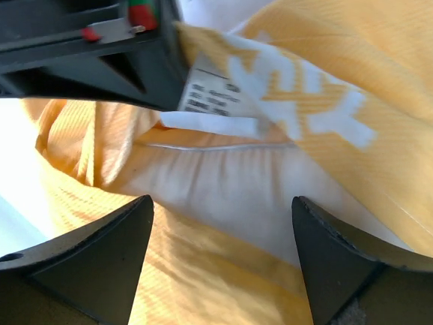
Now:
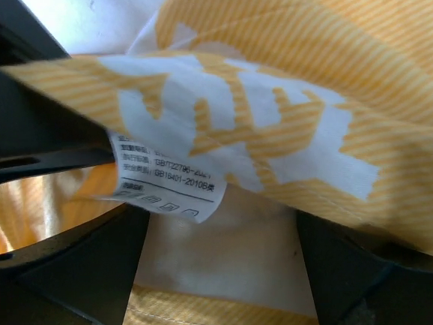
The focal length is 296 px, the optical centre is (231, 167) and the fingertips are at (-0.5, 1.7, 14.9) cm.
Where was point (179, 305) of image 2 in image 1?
[199, 232]
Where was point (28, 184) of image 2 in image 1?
[117, 111]
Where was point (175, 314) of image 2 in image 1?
[194, 238]
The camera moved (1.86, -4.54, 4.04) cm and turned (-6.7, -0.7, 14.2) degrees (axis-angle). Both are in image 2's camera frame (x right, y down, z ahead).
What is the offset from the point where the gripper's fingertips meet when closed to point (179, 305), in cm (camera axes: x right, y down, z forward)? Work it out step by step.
In image 1: (199, 232)
Lens distortion: small
With the camera's turn undone = (199, 232) rotated by (6.7, 0.7, -14.2) degrees = (216, 202)
Parallax in y = 202 - 305 = -103 px
Pixels from centre = 202 - 167 = 35 px
Depth = (focal length * move down - pixels from centre * move ahead) / parallax = (296 * (-4.54) - 35 * 4.04) / (-103) = (-1343.84 - 141.4) / (-103) = -1485.24 / (-103) = 14.4 cm
Right of the camera = (x - centre x) * depth / focal length = (179 - 231) * 14.4 / 296 = -2.5 cm
Down from the camera = (y - centre y) * depth / focal length = (305 - 167) * 14.4 / 296 = 6.7 cm
From the fingertips = (right, down, depth) - fingertips = (-2.5, 6.7, 14.4) - (-0.5, 1.7, 14.9) = (-2.0, 5.0, -0.5) cm
Between the fingers? no
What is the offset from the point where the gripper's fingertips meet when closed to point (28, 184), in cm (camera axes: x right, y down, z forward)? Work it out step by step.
In image 1: (117, 111)
Lens distortion: small
With the camera's turn undone = (117, 111) rotated by (6.7, 0.7, -14.2) degrees = (104, 105)
Parallax in y = 105 - 184 = -79 px
Pixels from centre = 105 - 167 = -62 px
Depth = (focal length * move down - pixels from centre * move ahead) / parallax = (296 * (-4.54) - (-62) * 4.04) / (-79) = (-1343.84 - (-250.48)) / (-79) = -1093.36 / (-79) = 13.8 cm
Right of the camera = (x - centre x) * depth / focal length = (28 - 231) * 13.8 / 296 = -9.5 cm
Down from the camera = (y - centre y) * depth / focal length = (184 - 167) * 13.8 / 296 = 0.8 cm
From the fingertips = (right, down, depth) - fingertips = (-9.5, 0.8, 13.8) - (-0.5, 1.7, 14.9) = (-9.0, -0.9, -1.1) cm
Between the fingers? no
